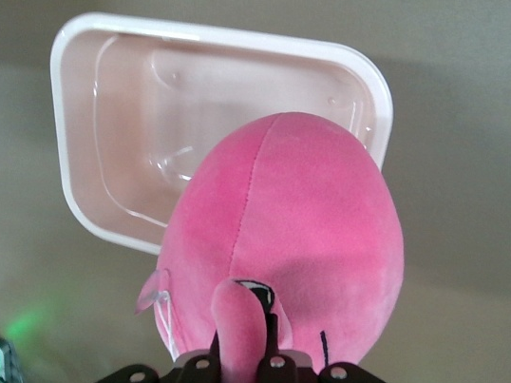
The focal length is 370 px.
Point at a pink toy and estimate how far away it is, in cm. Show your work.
Position in the image: (286, 209)
Edges: (166, 344), (383, 181)
Apparent span = √((383 − 166)² + (344 − 181)²) = 271 px
Actual span ≈ 14.0 cm
Distance = focal length × actual span ÷ apparent span = 370 × 14.0 ÷ 271 = 19.1 cm
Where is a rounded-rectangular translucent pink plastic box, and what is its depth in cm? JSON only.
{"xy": [149, 92], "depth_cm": 48.2}
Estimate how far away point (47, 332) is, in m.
0.742
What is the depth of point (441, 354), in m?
0.525
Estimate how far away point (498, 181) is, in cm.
42.3
